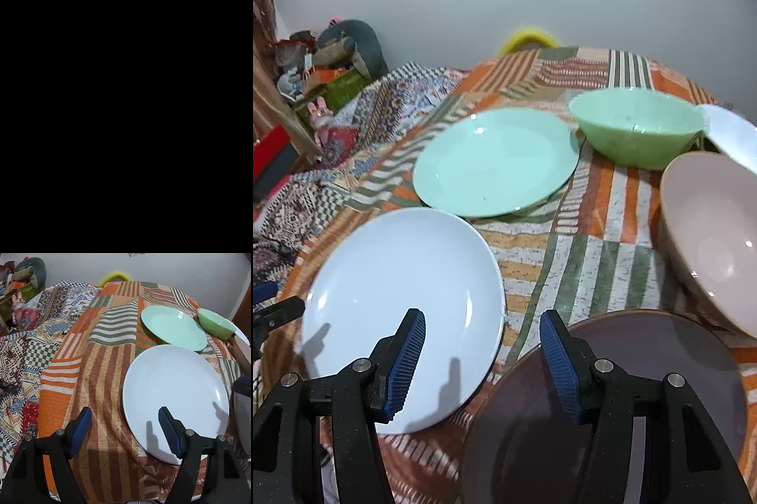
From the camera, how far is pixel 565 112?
0.297 m

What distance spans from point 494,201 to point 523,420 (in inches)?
7.22

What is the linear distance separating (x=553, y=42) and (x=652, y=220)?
1376 mm

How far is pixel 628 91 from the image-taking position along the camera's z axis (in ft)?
0.776

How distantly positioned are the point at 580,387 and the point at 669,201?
133 millimetres

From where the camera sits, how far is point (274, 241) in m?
0.487

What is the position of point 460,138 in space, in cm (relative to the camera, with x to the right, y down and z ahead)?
(-5.4, -14.5, 30.3)

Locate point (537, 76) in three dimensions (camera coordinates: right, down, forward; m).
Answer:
(0.077, -0.368, 0.451)

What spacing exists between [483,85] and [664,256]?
58.0 centimetres

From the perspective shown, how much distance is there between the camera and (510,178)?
0.833 feet

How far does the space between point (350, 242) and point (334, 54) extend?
1610 millimetres

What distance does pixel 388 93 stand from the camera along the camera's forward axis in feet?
2.284

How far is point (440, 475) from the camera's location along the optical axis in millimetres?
117

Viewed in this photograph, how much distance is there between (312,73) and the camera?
0.821 meters

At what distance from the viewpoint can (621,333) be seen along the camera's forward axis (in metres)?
0.137

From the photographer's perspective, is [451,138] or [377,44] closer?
[451,138]

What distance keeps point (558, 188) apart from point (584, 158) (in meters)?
0.050

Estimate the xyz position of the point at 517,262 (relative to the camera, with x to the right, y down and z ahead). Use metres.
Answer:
(0.009, 0.008, 0.191)

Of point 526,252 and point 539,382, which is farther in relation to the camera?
point 526,252

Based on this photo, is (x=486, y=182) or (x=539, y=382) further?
(x=486, y=182)

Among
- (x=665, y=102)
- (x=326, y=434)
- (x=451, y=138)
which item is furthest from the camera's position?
(x=451, y=138)

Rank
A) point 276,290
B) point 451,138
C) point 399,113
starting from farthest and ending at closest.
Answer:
point 399,113 > point 451,138 > point 276,290

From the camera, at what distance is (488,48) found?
1.106 metres
